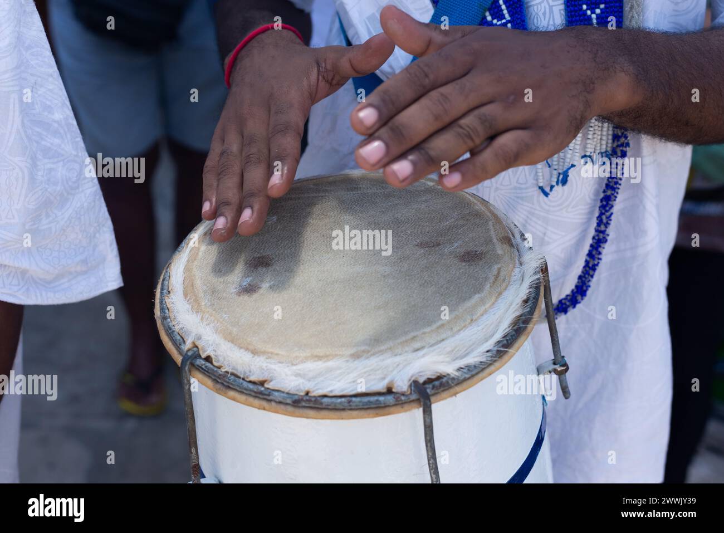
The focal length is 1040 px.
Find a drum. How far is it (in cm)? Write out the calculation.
Pixel: (361, 340)
Edges: (161, 335), (555, 343)
Size in pixels = sqrt((555 - 161)^2 + (343 - 335)^2) = 394 px
Physical size: about 27.7 cm
Depth = focal length * physical size / size in pixels = 1040 * 27.7 / 394 = 73.1 cm
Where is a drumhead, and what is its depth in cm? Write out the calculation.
Pixel: (352, 288)
Edges: (164, 306), (538, 268)
Size in pixels = sqrt((538 - 164)^2 + (306 - 268)^2) = 376 px
Physical size: about 27.1 cm
Depth = focal length * physical size / size in pixels = 1040 * 27.1 / 376 = 75.0 cm
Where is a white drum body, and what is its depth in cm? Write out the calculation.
Pixel: (381, 441)
Edges: (198, 450), (543, 429)
Size in pixels = sqrt((543 - 198)^2 + (450 - 429)^2) = 346 px
Physical size: about 23.9 cm
Depth = focal length * physical size / size in pixels = 1040 * 23.9 / 346 = 71.8 cm
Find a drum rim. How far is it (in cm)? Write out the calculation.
Pixel: (343, 402)
Edges: (178, 361), (517, 350)
Size in pixels = sqrt((517 - 178)^2 + (361 - 350)^2) = 339 px
Physical size: about 22.4 cm
Depth = focal length * physical size / size in pixels = 1040 * 22.4 / 339 = 68.7 cm
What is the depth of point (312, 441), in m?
0.70
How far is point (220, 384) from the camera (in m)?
0.70
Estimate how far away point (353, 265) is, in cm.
77.2
